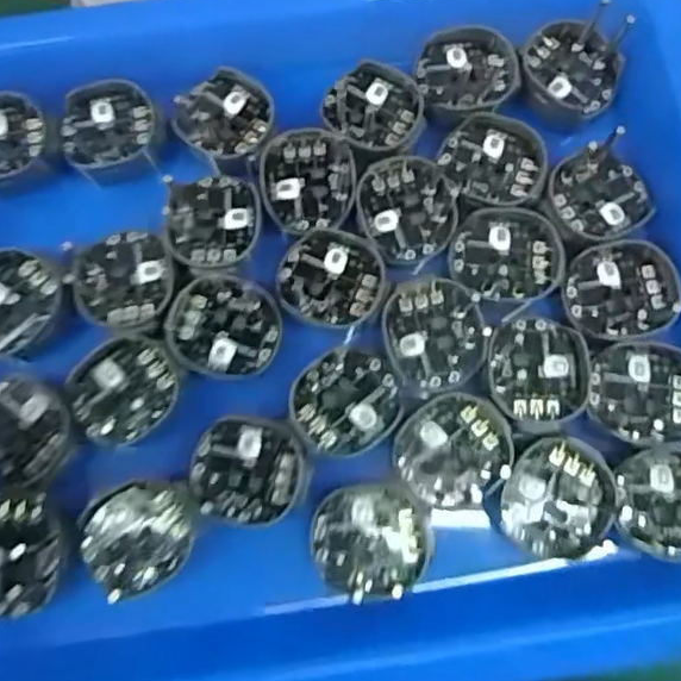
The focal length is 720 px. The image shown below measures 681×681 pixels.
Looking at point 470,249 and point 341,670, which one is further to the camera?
point 470,249

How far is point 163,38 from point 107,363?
0.088m

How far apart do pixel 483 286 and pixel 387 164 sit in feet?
0.136

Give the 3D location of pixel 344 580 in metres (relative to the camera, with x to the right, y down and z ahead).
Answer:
(0.001, 0.055, 0.176)

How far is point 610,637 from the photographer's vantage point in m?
0.161

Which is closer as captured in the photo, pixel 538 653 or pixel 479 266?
pixel 538 653

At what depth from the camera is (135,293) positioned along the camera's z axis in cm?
18.6

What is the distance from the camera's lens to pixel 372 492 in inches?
7.05

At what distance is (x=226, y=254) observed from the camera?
18.7 cm

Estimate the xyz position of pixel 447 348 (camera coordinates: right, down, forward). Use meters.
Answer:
(0.027, 0.001, 0.186)

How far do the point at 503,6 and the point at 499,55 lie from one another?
13 millimetres

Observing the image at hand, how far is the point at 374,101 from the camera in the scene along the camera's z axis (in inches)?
7.70

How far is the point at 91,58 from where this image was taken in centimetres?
18.8

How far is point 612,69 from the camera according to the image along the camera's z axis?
7.71 inches

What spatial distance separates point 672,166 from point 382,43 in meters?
0.083

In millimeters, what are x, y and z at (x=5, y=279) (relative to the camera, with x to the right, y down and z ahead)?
(-88, -16, 186)

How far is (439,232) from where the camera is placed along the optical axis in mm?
190

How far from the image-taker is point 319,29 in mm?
194

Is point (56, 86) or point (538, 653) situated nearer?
point (538, 653)

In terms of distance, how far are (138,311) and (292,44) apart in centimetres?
8.4

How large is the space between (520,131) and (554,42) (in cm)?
2.9
